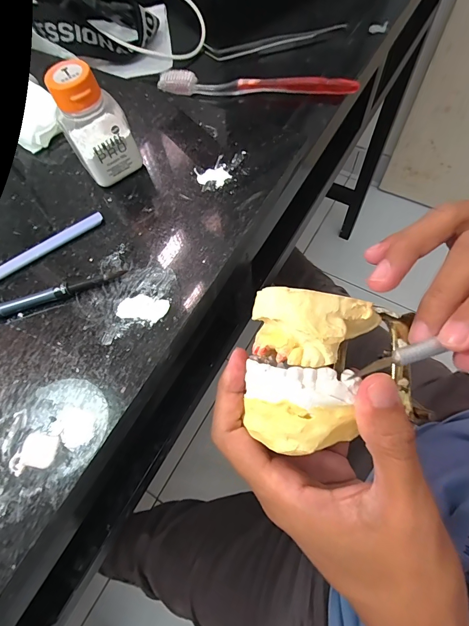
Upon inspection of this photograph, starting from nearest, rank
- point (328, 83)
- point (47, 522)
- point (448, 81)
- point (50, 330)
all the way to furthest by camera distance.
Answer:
point (47, 522) < point (50, 330) < point (328, 83) < point (448, 81)

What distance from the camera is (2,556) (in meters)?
0.169

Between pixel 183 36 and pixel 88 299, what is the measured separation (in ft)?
1.317

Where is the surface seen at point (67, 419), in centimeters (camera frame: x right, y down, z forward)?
(-9.7, 6.2, 19.4)

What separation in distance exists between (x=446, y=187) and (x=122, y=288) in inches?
45.66

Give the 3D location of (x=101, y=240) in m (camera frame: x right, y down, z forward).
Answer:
(-0.097, -0.053, 0.244)

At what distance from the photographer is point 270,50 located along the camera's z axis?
0.341 m

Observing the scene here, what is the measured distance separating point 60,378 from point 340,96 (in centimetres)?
33.0

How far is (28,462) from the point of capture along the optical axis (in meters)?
0.186

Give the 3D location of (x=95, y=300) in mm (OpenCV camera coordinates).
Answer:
(-93, -8, 224)

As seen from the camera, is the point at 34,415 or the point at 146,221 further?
the point at 146,221

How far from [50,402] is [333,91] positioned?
0.340 m

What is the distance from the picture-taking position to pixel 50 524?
17.5cm

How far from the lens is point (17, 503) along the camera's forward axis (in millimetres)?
178

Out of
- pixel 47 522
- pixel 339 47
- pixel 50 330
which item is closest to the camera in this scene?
pixel 47 522

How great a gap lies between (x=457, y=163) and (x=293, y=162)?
3.119 feet

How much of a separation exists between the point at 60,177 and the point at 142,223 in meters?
0.089

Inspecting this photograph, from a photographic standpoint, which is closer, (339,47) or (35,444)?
(35,444)

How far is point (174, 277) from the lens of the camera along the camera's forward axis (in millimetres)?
226

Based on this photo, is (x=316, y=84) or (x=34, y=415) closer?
(x=34, y=415)

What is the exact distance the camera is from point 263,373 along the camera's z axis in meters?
0.159

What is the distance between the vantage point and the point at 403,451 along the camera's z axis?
0.434ft

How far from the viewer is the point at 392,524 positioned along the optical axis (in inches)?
5.30
